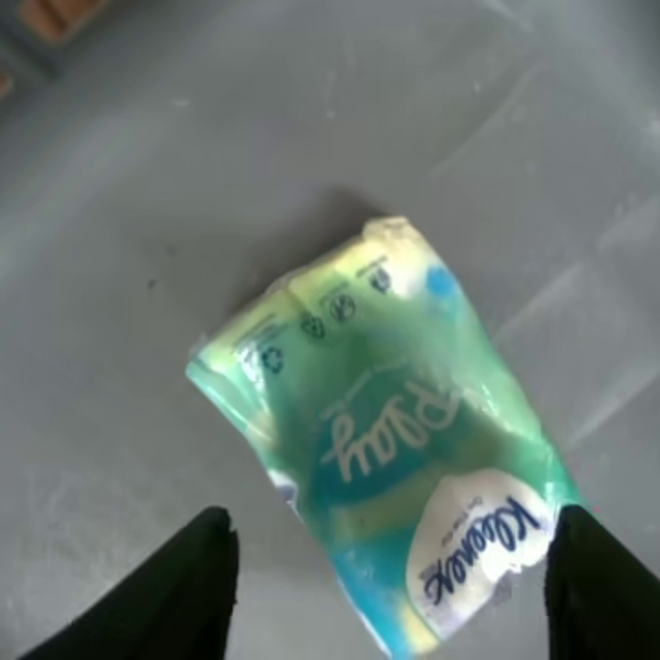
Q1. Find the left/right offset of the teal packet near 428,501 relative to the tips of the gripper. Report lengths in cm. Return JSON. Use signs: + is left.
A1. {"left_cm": -1.1}

